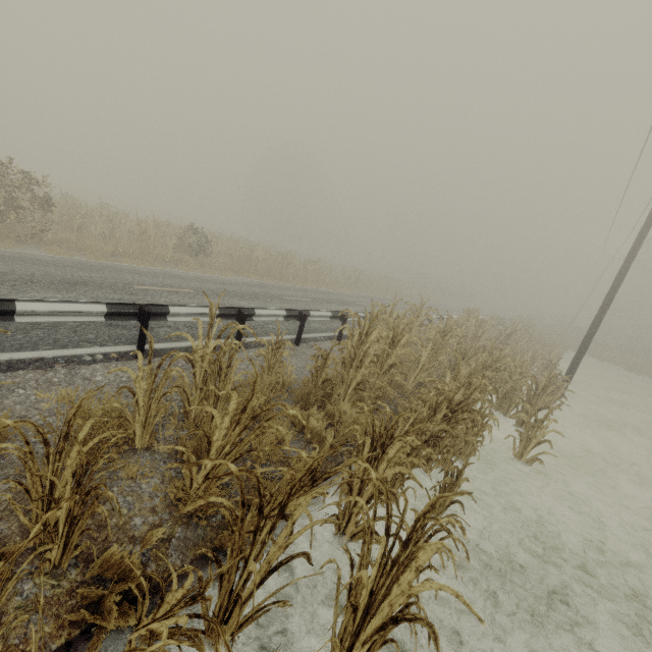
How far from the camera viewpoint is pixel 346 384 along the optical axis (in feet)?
17.8

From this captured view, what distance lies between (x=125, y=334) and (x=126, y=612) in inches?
185

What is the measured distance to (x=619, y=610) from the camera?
4.11 metres

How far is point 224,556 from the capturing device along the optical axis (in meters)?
3.03

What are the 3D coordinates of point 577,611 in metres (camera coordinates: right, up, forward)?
(3.00, -3.42, 3.90)

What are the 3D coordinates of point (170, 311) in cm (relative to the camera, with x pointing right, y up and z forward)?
(-278, 26, 584)

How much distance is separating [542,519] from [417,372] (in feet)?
11.5

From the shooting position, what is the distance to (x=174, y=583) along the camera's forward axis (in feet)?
6.59

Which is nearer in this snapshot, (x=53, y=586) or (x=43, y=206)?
(x=53, y=586)

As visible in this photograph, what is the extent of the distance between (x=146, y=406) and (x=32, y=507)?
4.14 ft

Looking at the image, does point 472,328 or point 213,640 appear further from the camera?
point 472,328

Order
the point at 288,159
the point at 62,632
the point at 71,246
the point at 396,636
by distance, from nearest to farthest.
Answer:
the point at 62,632 → the point at 396,636 → the point at 71,246 → the point at 288,159

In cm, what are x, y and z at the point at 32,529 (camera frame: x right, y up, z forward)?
(-213, -148, 237)

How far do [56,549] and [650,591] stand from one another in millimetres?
7201

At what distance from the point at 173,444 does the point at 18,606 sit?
66.0 inches

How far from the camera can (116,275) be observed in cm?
947

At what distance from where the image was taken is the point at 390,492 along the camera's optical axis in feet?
10.6

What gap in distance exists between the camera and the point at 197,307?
6316mm

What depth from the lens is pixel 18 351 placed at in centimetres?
452

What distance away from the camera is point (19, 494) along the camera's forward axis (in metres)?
2.78

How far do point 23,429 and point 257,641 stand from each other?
313 cm

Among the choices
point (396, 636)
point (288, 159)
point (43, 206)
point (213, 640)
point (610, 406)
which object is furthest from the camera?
point (288, 159)

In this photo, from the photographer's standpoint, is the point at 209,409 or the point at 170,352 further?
the point at 170,352
